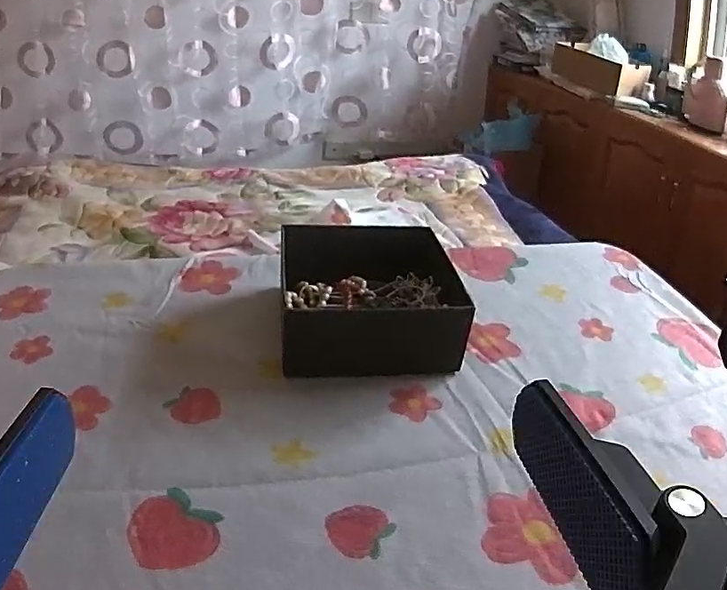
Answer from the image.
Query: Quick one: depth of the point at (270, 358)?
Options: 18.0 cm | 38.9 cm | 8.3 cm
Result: 38.9 cm
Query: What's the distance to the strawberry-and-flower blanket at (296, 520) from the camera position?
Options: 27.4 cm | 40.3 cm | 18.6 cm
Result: 27.4 cm
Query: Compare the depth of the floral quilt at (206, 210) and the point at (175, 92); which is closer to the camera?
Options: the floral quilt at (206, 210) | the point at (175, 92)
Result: the floral quilt at (206, 210)
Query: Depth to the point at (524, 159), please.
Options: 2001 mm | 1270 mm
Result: 2001 mm
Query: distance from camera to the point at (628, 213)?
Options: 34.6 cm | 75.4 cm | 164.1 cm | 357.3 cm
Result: 164.1 cm
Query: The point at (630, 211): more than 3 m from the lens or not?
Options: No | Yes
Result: No
